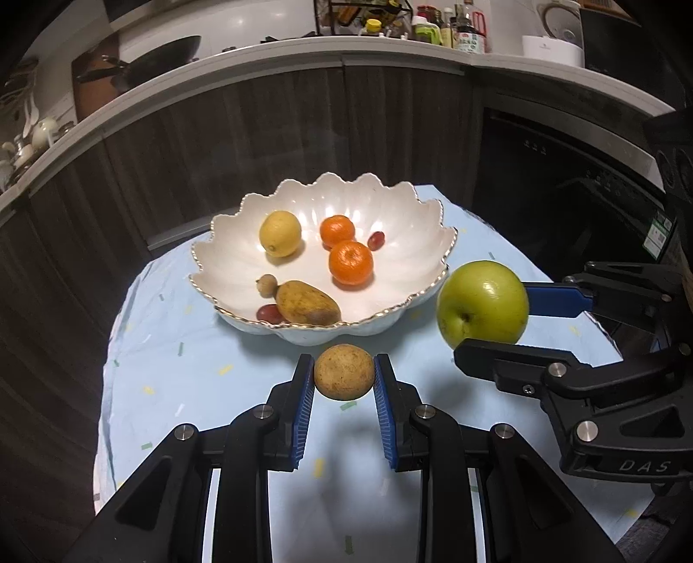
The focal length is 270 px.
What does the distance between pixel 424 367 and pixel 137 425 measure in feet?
0.91

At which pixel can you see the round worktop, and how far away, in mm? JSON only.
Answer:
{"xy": [182, 390], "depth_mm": 207}

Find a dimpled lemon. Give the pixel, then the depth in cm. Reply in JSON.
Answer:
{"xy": [280, 233], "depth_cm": 29.7}

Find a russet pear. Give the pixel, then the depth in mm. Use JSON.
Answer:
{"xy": [307, 303], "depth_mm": 211}

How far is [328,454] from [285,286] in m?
0.15

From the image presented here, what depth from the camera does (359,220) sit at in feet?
1.20

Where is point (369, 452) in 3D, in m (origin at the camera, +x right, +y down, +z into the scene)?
(0.019, 0.114, 0.169)

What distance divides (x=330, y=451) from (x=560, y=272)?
689 mm

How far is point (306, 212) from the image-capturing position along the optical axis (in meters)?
0.37

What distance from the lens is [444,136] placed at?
0.62 m

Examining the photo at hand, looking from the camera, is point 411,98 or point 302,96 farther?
point 411,98

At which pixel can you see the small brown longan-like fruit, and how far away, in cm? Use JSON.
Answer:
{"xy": [344, 371], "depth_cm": 10.5}

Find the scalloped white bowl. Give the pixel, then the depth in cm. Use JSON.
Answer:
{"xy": [225, 243], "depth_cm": 30.5}

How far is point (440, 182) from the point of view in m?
0.73

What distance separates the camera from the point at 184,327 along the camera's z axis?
0.26m

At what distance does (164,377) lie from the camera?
21.5 cm

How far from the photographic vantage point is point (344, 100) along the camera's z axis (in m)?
0.50

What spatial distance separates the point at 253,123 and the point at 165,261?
35.9 cm

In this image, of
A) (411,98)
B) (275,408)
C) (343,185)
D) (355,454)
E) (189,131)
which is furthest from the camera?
(411,98)

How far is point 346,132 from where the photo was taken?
0.56 meters

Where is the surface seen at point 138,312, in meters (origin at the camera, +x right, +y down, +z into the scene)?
(-0.277, 0.024, 0.282)

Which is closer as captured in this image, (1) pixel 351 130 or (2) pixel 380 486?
(2) pixel 380 486
